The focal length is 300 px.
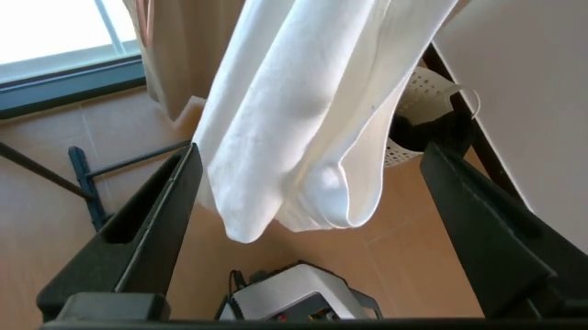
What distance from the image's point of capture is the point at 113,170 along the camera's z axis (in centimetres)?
104.8

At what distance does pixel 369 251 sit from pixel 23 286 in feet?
3.86

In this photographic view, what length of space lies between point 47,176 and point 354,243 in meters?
1.03

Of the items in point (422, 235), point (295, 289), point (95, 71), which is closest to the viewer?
point (295, 289)

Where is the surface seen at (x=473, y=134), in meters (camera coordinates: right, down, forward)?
(0.668, -0.110, 1.097)

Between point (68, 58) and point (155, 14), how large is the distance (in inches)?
21.87

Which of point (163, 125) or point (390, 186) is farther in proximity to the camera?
point (390, 186)

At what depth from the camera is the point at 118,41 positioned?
1.04 meters

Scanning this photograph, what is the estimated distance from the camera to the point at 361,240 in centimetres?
123.8

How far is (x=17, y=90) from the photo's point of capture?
97.8 cm

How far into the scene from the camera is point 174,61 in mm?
866

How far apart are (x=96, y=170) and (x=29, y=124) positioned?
26.9 cm

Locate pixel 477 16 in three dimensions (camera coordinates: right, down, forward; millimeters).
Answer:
(831, -666, 1336)

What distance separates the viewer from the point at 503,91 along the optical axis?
1355 millimetres

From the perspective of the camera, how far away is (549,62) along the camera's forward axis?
1175mm

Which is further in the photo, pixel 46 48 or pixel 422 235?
pixel 422 235

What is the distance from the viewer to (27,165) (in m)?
0.63

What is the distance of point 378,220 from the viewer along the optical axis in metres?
1.29

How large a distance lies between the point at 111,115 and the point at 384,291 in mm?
1245

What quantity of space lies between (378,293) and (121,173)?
3.512ft

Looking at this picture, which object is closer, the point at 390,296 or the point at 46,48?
the point at 46,48

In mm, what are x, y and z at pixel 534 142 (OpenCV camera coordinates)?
(1077, -95, 1323)

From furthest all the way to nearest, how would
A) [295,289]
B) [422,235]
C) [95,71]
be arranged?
[422,235]
[95,71]
[295,289]
